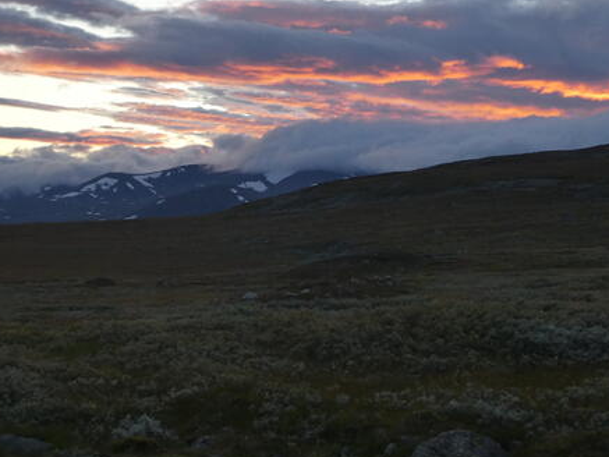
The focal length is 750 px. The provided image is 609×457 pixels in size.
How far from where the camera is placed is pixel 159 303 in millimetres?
65283

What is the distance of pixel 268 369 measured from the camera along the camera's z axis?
109 ft

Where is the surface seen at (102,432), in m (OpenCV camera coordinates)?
(-6.86, 6.93, 25.63)

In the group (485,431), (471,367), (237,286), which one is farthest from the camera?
(237,286)

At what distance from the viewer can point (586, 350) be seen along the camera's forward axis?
33808mm

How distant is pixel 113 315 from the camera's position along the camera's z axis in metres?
55.4

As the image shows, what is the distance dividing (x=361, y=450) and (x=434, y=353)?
11.4m

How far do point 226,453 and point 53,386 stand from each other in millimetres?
9761

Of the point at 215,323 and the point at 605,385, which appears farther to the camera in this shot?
the point at 215,323

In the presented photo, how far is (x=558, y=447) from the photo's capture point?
2231 centimetres

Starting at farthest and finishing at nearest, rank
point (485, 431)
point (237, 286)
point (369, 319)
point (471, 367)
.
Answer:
point (237, 286) → point (369, 319) → point (471, 367) → point (485, 431)

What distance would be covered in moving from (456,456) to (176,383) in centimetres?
1309

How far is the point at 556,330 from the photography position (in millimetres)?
35495

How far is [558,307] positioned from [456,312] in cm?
692

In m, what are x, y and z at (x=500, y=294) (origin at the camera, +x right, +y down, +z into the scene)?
(14.10, 4.75, 54.42)

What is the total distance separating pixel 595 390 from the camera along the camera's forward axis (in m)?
27.3

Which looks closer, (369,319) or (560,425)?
(560,425)

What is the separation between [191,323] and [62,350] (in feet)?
27.6

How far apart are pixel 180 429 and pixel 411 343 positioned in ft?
42.6

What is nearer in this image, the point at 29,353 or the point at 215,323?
the point at 29,353

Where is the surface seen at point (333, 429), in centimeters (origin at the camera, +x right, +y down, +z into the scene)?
(97, 673, 2537)

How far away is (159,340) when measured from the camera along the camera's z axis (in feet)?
128

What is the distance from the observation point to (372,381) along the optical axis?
3108cm
